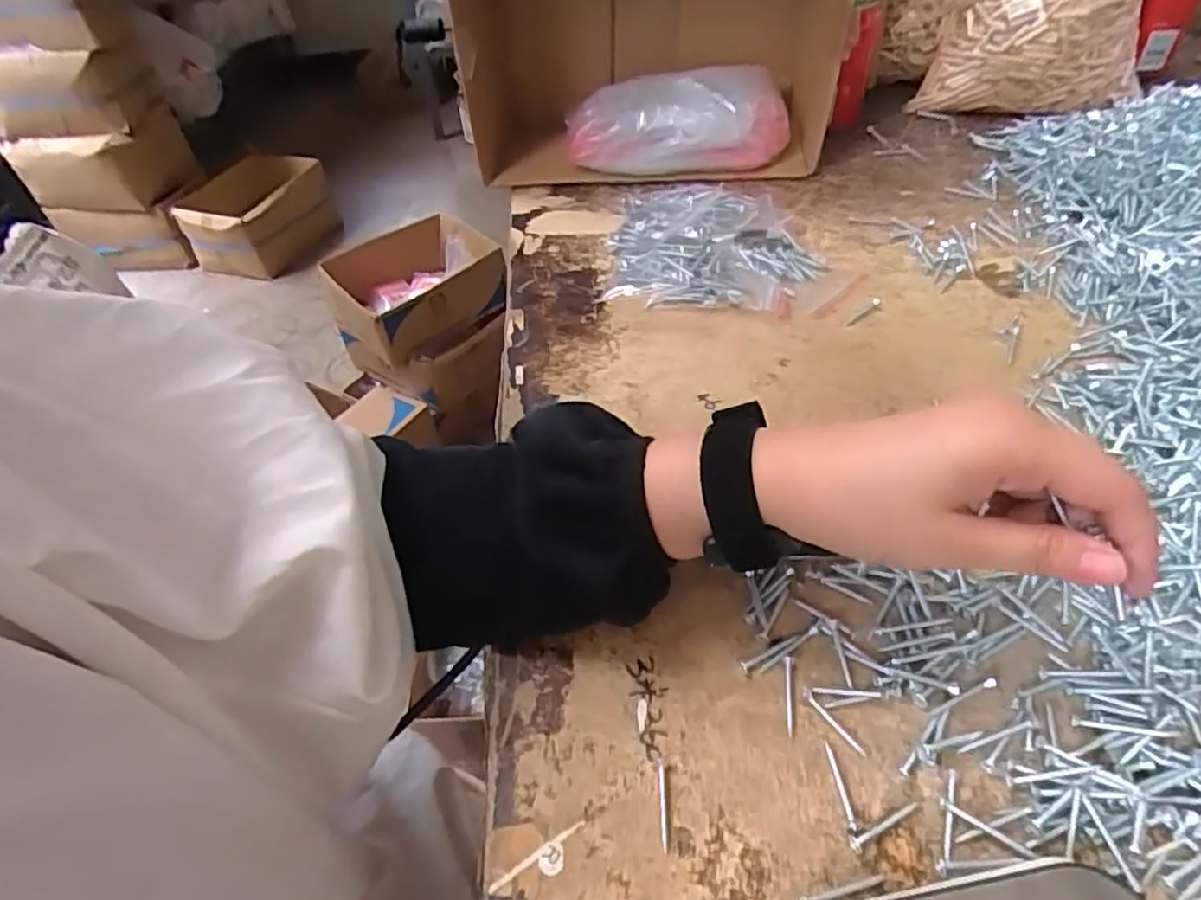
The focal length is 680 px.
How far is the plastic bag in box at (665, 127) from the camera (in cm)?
63.1
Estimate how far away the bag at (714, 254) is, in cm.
53.4
